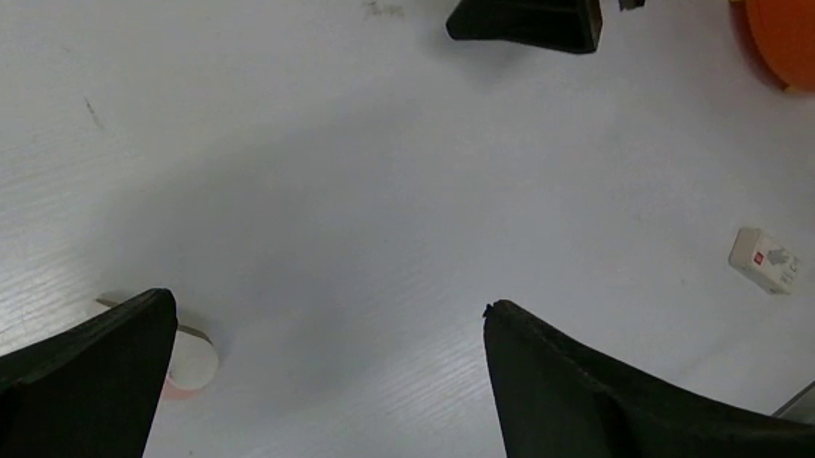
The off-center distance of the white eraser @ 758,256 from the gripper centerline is 31.2 centimetres to the right.
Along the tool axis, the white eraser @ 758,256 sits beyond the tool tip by 18.3 centimetres.
